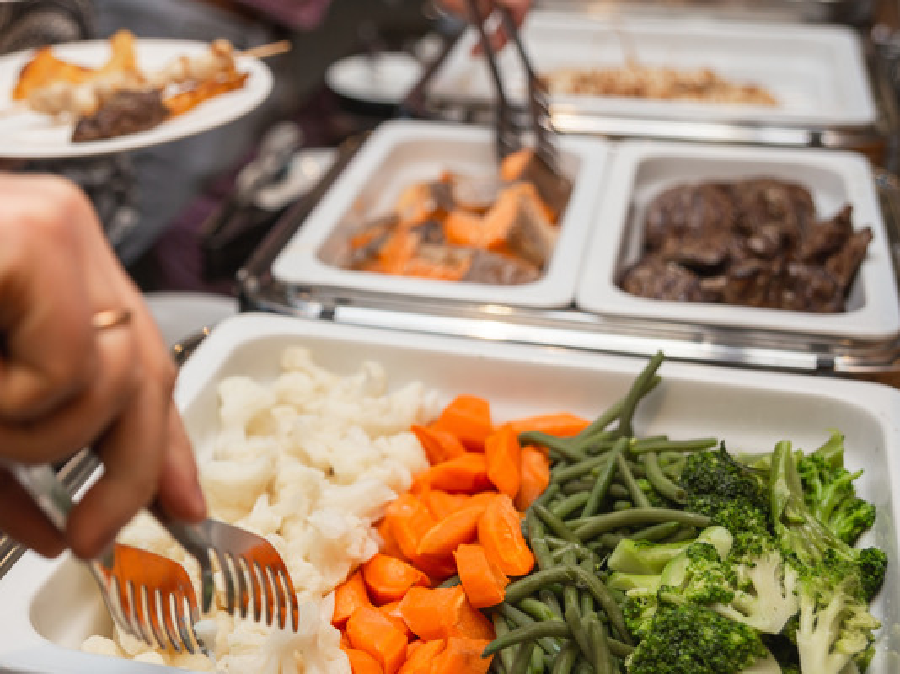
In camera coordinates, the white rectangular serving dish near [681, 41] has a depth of 1.62 m.
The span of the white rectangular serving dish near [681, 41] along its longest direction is 0.50 m.
